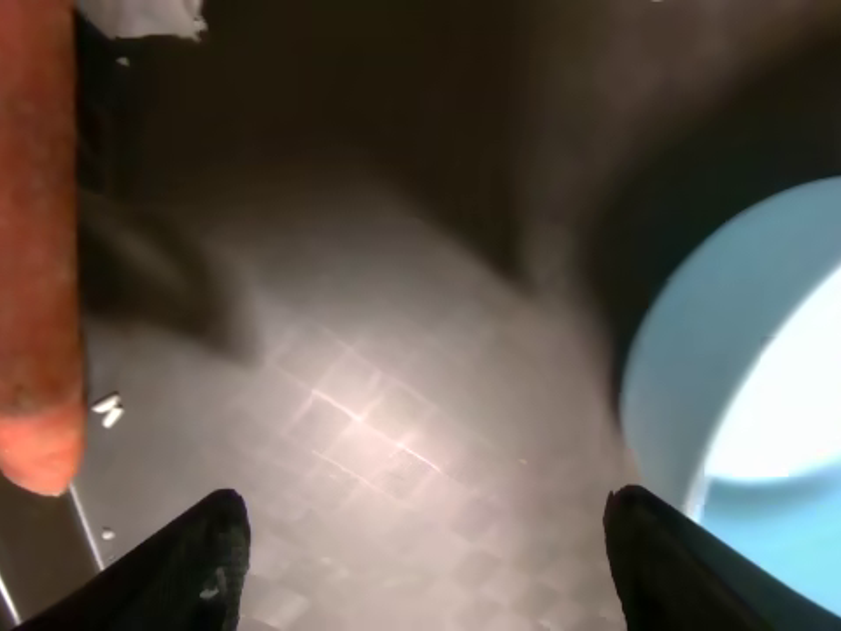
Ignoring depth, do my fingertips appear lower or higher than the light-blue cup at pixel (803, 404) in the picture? lower
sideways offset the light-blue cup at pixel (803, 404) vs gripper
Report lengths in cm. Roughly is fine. 10 cm to the right
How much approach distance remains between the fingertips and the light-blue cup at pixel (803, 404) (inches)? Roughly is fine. 2 in
